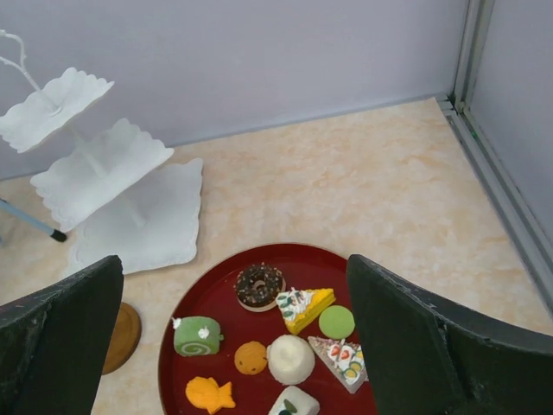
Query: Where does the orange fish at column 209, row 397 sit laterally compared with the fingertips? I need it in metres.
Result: 0.037 m to the left
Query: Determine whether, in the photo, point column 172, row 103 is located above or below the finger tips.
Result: above
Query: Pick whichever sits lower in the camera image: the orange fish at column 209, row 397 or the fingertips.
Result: the orange fish at column 209, row 397
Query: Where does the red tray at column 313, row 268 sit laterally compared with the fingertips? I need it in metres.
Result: 0.104 m to the right
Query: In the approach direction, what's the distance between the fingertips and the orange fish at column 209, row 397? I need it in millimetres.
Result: around 35 mm
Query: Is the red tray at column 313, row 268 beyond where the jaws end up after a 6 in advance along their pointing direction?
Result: yes
